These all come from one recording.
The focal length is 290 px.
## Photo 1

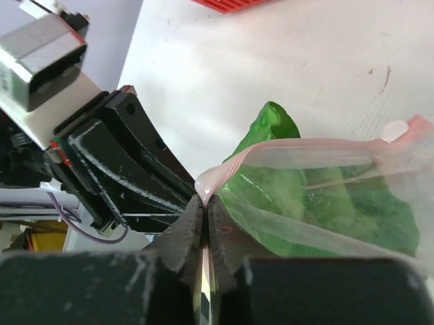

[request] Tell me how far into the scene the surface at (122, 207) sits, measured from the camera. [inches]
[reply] 8.7
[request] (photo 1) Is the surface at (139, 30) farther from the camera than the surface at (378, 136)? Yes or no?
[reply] Yes.
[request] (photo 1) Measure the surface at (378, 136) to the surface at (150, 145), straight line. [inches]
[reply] 8.3
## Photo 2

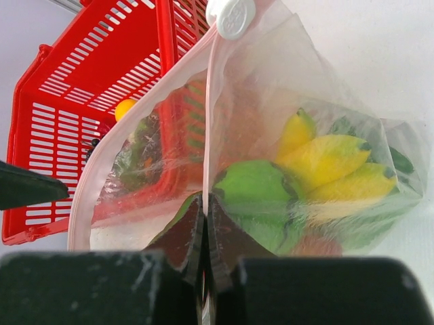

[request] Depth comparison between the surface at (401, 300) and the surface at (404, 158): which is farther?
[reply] surface at (404, 158)
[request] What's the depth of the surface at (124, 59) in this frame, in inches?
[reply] 19.8
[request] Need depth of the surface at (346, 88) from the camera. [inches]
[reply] 15.0
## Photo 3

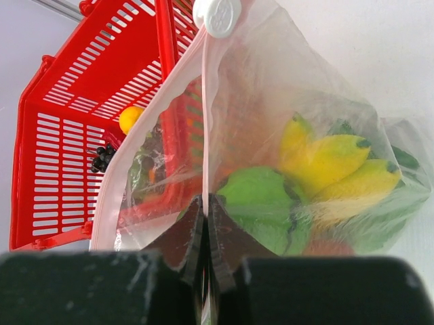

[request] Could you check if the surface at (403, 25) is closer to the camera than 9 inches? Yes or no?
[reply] No.
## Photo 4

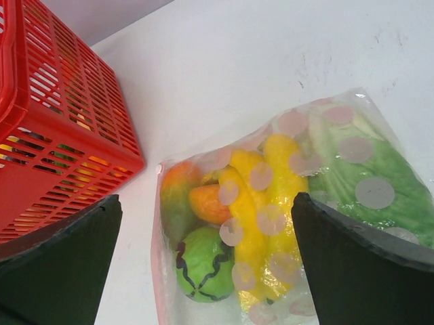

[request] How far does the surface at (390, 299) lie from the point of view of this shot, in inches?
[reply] 2.8
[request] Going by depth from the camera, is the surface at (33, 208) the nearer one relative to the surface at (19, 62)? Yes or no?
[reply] No.
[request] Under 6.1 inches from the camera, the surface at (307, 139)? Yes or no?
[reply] No.
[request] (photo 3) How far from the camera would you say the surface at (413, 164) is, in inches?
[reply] 12.2
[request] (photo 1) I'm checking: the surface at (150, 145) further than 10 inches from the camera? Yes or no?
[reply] No.
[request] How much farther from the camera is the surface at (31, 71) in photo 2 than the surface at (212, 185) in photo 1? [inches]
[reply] 14.3
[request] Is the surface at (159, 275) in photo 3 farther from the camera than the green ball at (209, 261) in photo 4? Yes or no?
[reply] No.
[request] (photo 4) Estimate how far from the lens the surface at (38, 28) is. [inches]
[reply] 14.3
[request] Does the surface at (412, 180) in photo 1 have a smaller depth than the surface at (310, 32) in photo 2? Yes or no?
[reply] Yes.
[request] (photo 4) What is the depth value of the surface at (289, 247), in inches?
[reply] 9.2
